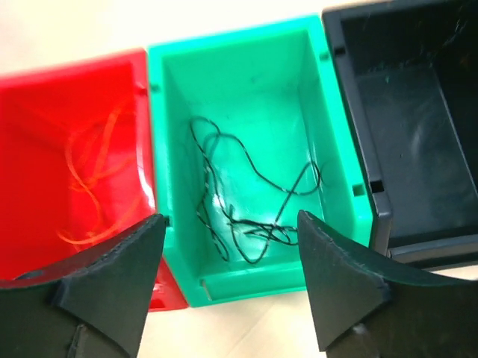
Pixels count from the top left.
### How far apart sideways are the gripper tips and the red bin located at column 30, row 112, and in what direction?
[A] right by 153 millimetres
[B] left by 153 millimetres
B

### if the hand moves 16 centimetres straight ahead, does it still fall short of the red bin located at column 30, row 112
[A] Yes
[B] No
B

